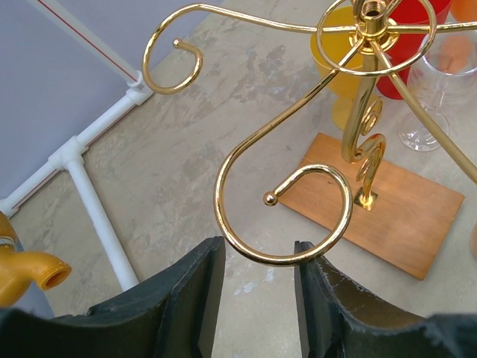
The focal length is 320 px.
Compute the distance along the gripper's forward axis from the finger tips to the yellow tap. Give it in centimetres. Format: JSON
Answer: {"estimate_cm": 1.5}
How far must the end effector move forward until its tips are level with the gold rack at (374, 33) (centimetres)? Format: JSON
Answer: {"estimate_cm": 7.5}
Give me the side offset to the gold rack, measured from the fingertips. Give it in centimetres. Format: JSON Count right as positive.
Answer: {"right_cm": 5.6}
Test item: indicate whether the yellow tap is located left or right of the gripper. Format: JSON
Answer: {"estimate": "left"}
